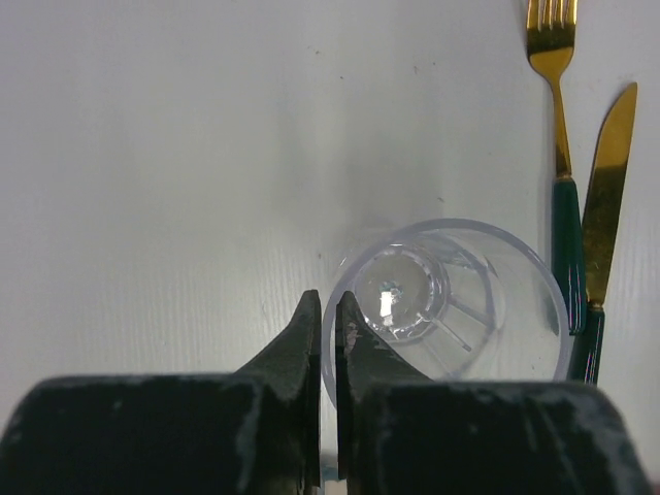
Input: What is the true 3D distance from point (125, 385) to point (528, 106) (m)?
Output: 0.226
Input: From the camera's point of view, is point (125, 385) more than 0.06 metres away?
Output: Nope
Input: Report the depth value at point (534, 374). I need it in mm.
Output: 222
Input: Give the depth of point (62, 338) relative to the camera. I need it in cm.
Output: 23.8
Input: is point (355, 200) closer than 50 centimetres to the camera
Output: Yep
